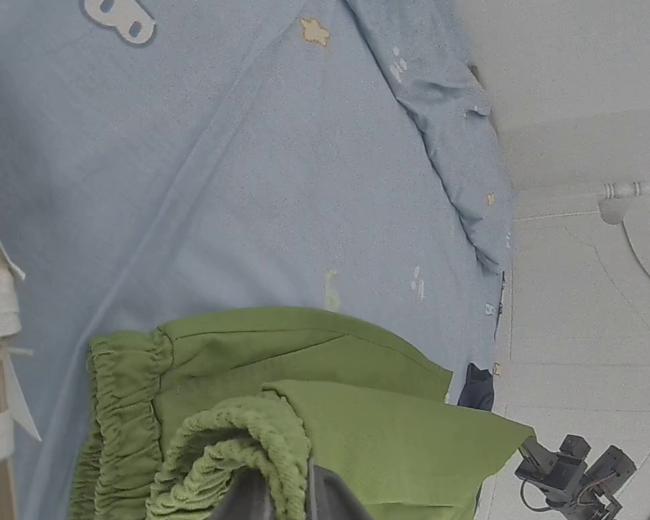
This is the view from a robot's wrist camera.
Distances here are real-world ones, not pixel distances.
What's the length of the vector from the point at (257,290) to the point at (379,298)?
Around 16.7 centimeters
So how far away from us is the point at (45,332) in this picture?
Around 10.2 centimeters
Compared with the point at (414,255), is the point at (326,199) closer to the camera? (yes/no)
Yes
What depth does the camera see the point at (257,290) at?
Around 20.1 centimeters
distance camera the point at (78,383)
Around 10.9 centimeters
What's the depth of the point at (39,415) in this frame?
Around 9.4 centimeters
Estimate the distance from the camera to the point at (379,298).
Around 33.8 centimeters
how far is the point at (414,255) from the point at (45,332) in real life
Around 39.5 centimeters
